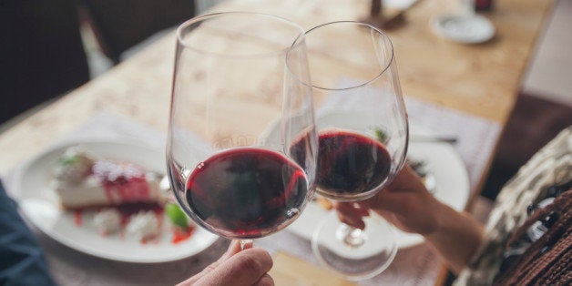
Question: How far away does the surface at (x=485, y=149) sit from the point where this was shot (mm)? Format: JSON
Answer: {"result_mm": 779}

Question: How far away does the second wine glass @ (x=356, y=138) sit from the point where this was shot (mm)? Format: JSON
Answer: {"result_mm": 546}

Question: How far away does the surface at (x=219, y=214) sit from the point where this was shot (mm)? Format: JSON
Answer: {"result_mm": 516}

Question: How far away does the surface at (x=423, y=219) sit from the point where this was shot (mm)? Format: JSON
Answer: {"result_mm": 651}

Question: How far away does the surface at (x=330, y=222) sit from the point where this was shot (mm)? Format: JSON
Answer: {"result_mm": 690}

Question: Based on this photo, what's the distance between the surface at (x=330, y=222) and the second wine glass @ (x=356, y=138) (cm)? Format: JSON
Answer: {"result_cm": 16.3}

